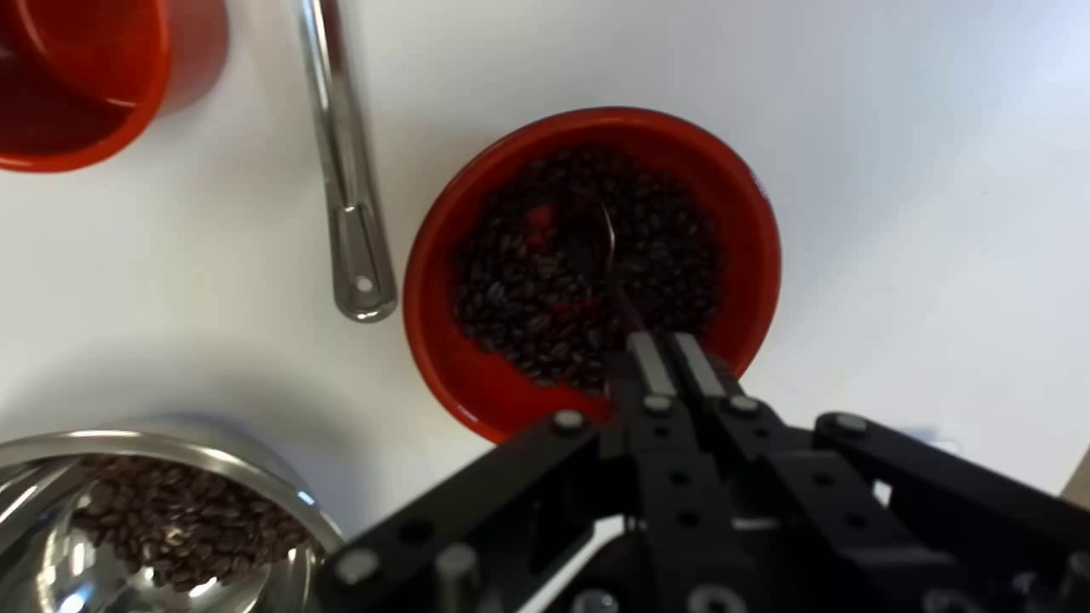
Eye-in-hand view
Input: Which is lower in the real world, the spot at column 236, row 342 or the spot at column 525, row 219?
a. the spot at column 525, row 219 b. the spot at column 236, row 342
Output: b
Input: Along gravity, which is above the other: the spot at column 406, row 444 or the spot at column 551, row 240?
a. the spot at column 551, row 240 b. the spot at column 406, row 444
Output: a
